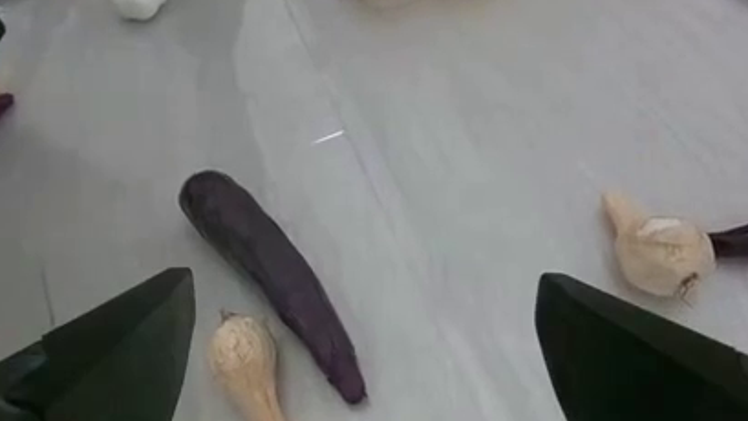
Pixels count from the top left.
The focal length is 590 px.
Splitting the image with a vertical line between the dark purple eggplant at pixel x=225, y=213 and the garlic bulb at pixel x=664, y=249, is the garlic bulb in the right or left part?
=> Right
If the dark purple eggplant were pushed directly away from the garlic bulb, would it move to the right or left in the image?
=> Left
